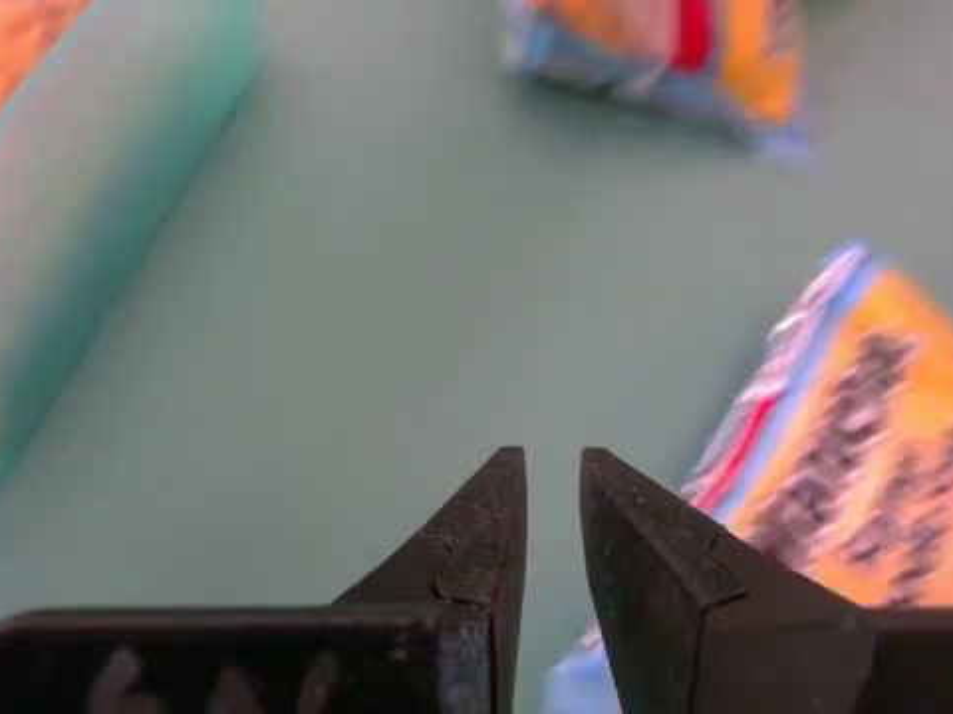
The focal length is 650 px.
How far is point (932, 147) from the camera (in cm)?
23.8
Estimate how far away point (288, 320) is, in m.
0.174
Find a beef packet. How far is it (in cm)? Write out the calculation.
Pixel: (699, 58)
Endpoints: (552, 79), (801, 79)
Apparent size = 801 - 552 = 249 px
Actual size ≈ 8.4 cm
Distance = focal length * actual size / apparent size = 650 * 8.4 / 249 = 21.9 cm
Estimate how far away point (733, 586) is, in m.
0.062
